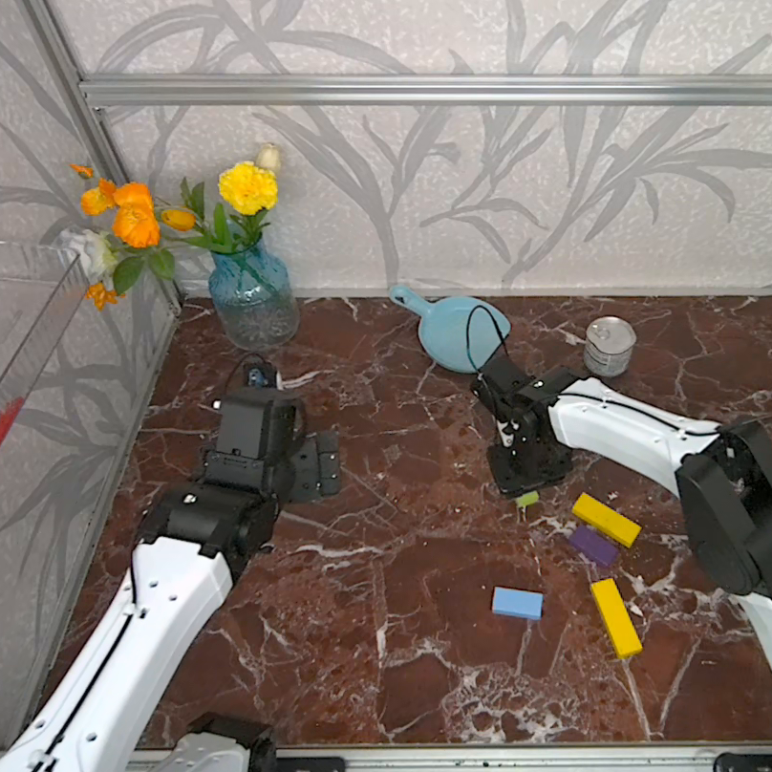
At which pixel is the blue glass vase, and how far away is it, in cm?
(254, 296), 107.3 cm
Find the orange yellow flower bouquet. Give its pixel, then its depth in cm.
(143, 236), 80.9 cm
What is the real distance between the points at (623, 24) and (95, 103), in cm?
72.1
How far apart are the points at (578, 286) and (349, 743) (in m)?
0.80
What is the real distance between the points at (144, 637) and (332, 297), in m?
0.82
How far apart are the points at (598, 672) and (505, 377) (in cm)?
36.8
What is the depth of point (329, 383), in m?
1.11
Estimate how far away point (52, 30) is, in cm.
88.1
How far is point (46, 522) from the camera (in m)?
0.92
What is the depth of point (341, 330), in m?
1.19
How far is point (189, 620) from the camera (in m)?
0.50
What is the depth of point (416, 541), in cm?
94.7
